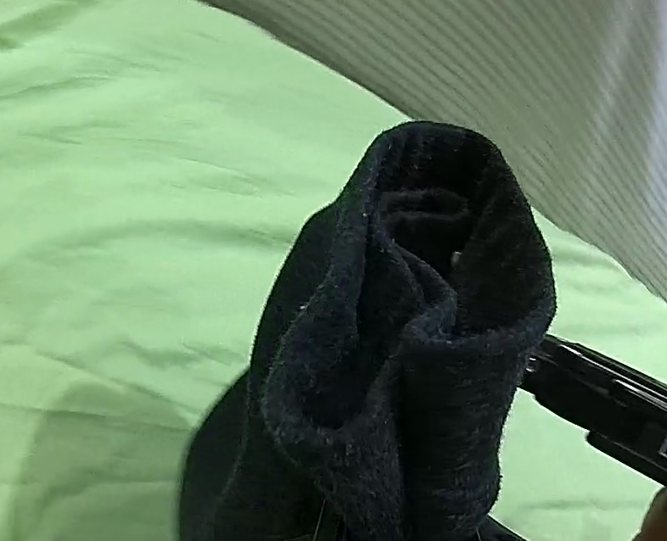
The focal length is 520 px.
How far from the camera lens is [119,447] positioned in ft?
0.80

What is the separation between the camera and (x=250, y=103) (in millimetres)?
391

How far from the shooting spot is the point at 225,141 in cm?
36.6

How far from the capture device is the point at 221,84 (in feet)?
1.26

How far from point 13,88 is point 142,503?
0.27 meters

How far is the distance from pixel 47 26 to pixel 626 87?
47.3 centimetres

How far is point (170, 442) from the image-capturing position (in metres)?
0.26

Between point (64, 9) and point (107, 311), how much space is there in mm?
239

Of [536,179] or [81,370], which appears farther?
[536,179]

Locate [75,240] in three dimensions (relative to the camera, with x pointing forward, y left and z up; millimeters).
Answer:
(279, 150, 22)

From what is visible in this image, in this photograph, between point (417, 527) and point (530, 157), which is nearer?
point (417, 527)

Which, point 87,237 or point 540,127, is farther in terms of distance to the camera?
point 540,127

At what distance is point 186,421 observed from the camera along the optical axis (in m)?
0.27

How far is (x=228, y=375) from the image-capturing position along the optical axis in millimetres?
291

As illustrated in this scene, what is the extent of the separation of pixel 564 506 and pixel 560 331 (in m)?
0.15

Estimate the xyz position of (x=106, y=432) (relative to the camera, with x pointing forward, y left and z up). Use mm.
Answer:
(243, 119, -78)

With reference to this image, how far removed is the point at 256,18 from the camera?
420mm
